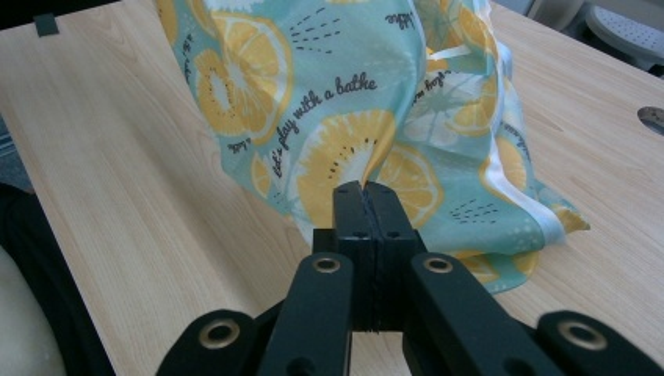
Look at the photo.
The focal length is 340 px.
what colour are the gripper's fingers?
black

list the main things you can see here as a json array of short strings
["patterned bag or cloth", "black gripper", "wooden table", "part of a chair"]

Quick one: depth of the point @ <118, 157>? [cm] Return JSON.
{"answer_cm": 28.5}

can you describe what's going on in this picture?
a black gripper with its jaws closed is at a light wood tabletop, right up against a crumpled teal item printed with yellow citrus slices and dark lettering. the item has a white strip along one side and looks like a bag or a piece of cloth. part of what looks like a grey chair shows in the top right corner.

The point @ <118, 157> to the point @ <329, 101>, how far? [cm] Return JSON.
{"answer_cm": 23.2}

